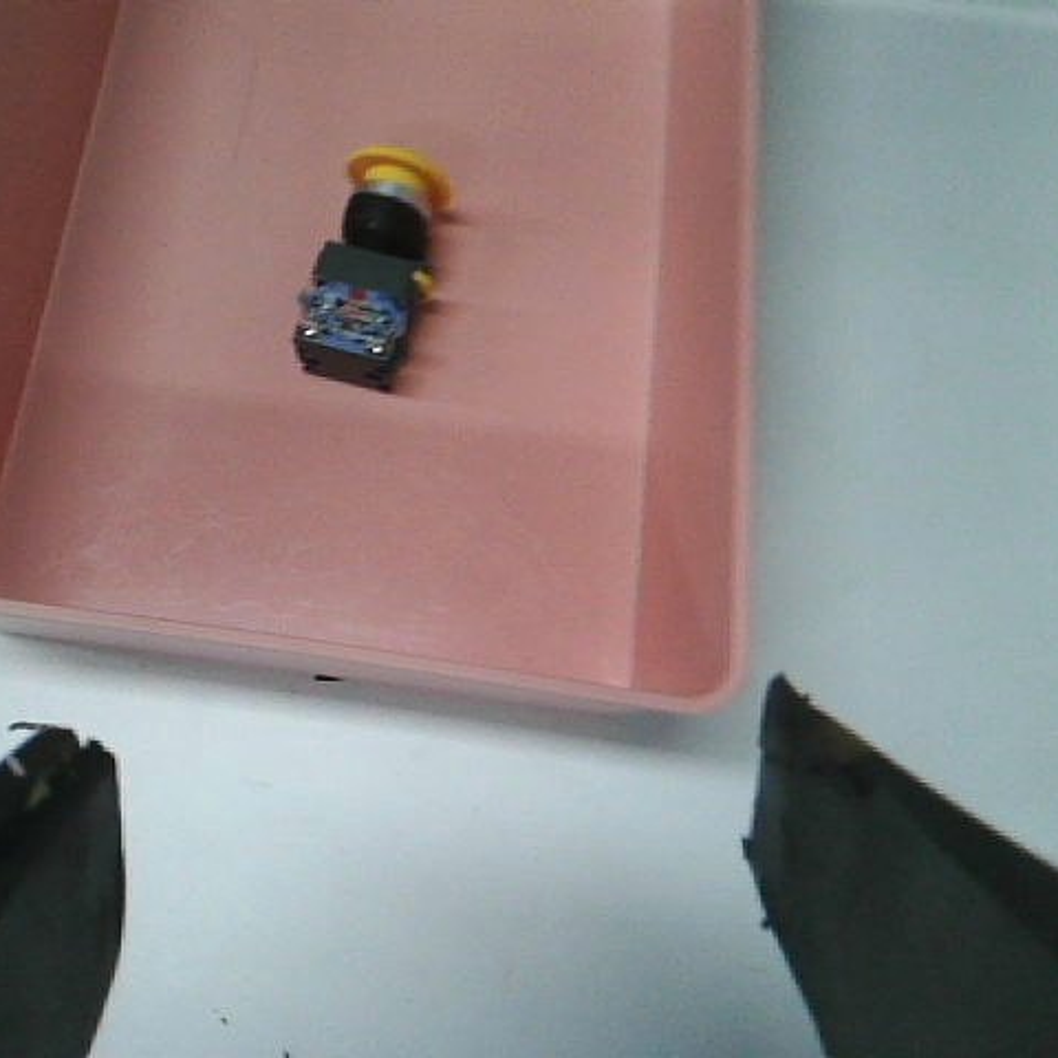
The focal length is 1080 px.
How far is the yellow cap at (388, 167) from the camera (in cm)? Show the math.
Physical size ~ 3.7 cm
Endpoints: (352, 154), (451, 190)
Apparent size = sqrt((451 - 352)**2 + (190 - 154)**2) = 105 px
Depth = focal length * physical size / apparent size = 1080 * 3.7 / 105 = 38.1 cm
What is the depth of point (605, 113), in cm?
42.1
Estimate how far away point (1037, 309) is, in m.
0.396
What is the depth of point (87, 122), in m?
0.413
